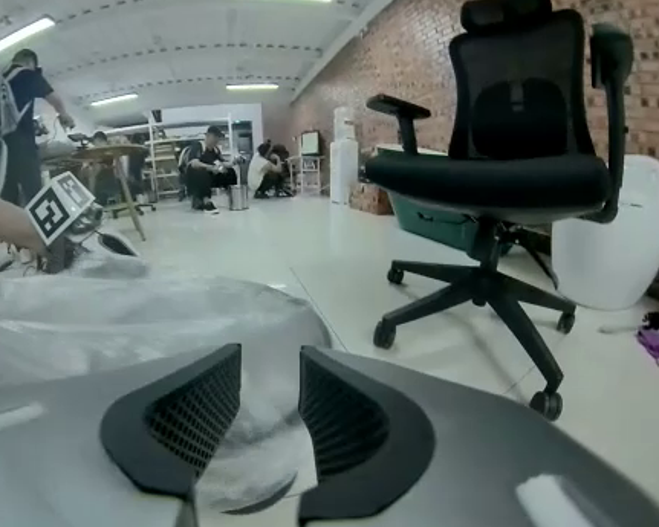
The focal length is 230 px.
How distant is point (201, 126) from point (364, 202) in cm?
475.0

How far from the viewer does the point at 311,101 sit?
4267 mm

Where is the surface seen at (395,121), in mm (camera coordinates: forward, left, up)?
(2389, -815, 1579)

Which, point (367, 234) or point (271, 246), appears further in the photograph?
point (367, 234)

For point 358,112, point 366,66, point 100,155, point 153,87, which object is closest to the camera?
point 100,155

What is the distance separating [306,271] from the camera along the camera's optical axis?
102.5cm

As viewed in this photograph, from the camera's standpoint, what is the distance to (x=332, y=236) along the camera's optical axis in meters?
1.58

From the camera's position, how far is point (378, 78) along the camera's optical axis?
2.40 meters

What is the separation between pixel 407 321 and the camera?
57.1cm

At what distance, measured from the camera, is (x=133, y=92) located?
3.08 m

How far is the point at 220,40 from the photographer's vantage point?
8.542 feet

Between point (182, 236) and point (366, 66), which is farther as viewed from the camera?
point (366, 66)

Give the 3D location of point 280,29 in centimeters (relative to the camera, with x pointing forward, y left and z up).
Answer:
(265.7, 56.8, 383.5)

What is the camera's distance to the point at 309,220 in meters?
2.06

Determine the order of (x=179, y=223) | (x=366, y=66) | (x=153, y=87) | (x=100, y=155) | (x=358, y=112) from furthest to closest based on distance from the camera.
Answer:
(x=153, y=87), (x=358, y=112), (x=366, y=66), (x=179, y=223), (x=100, y=155)

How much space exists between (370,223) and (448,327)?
1.39 m

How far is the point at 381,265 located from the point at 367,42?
10.287 ft

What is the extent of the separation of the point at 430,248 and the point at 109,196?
3758mm

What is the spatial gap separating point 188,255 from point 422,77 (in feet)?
8.50

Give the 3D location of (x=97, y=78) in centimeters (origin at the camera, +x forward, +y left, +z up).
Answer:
(227.2, 454.8, 382.3)

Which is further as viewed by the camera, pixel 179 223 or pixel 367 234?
pixel 179 223

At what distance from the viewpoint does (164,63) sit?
9.041 ft

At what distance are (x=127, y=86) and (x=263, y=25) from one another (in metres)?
3.64
